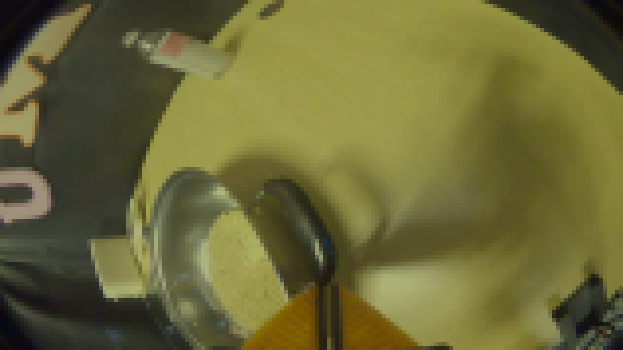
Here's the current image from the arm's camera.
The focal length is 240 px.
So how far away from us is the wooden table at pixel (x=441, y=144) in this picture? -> 6.0 in
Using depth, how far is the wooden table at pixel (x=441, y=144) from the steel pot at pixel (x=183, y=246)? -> 12.9 in
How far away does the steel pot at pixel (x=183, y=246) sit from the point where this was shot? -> 10.7 in
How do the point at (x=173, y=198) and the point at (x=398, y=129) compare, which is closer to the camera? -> The point at (x=398, y=129)
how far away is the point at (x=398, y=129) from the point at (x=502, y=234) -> 4.8 in
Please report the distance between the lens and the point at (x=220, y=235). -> 10.4 in
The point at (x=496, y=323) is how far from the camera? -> 3.9 in
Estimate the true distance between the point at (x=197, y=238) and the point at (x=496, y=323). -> 13.9 in
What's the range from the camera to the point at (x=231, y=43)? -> 13.6 in
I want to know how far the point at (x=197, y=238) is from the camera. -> 10.9 in
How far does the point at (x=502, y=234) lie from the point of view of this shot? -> 4.6 in
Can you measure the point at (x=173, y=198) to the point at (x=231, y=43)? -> 12.7 in
